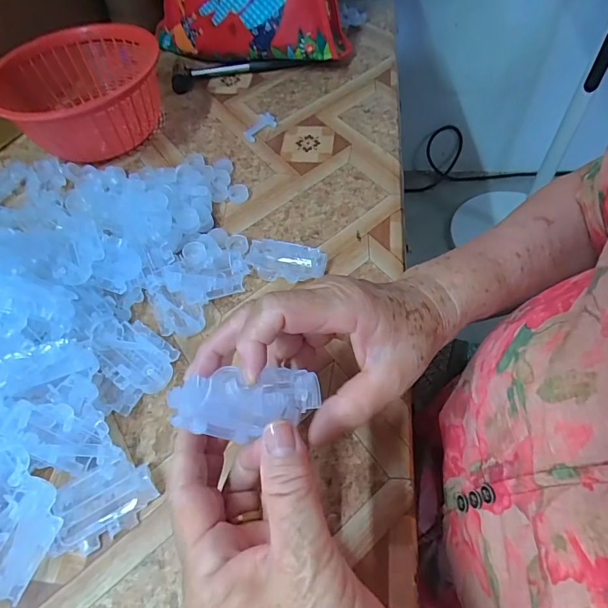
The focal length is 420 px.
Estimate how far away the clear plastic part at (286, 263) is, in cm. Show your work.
Opposite edges: (246, 256), (325, 268)
Physical size ≈ 7.1 cm
Size in the image = √((325 − 246)² + (268 − 256)²) = 80 px
Distance = focal length × physical size / size in the image = 420 × 7.1 / 80 = 37.3 cm
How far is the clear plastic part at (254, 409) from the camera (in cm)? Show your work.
Opposite edges: (167, 402), (321, 404)
Physical size ≈ 7.9 cm
Size in the image = √((321 − 167)² + (404 − 402)²) = 154 px
Distance = focal length × physical size / size in the image = 420 × 7.9 / 154 = 21.5 cm
